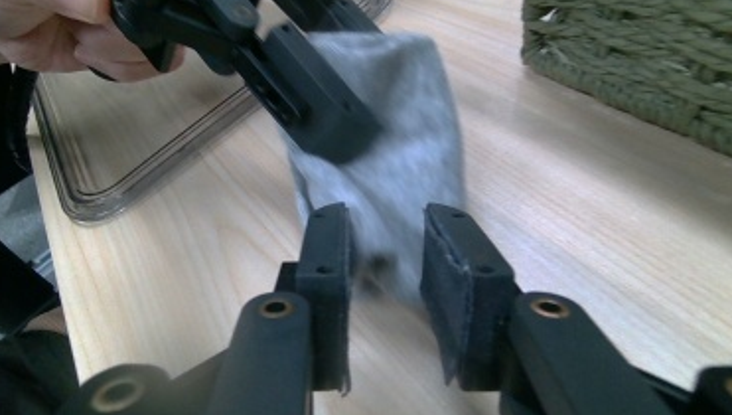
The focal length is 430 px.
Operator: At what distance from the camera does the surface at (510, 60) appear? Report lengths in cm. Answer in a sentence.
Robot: Measured from the camera, the surface at (510, 60) is 17.4 centimetres away.
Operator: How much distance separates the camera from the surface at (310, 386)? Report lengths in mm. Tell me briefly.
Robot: The surface at (310, 386) is at a depth of 58 millimetres.
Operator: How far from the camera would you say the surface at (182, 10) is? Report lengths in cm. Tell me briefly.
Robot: The surface at (182, 10) is at a depth of 10.6 centimetres.
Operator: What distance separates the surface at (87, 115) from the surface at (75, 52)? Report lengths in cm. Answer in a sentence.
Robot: In the real scene, the surface at (87, 115) and the surface at (75, 52) are separated by 10.0 centimetres, point to point.
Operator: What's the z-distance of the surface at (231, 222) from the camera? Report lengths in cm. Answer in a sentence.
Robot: The camera sees the surface at (231, 222) at a depth of 16.9 centimetres.
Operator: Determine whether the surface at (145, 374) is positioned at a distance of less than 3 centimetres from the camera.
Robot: no
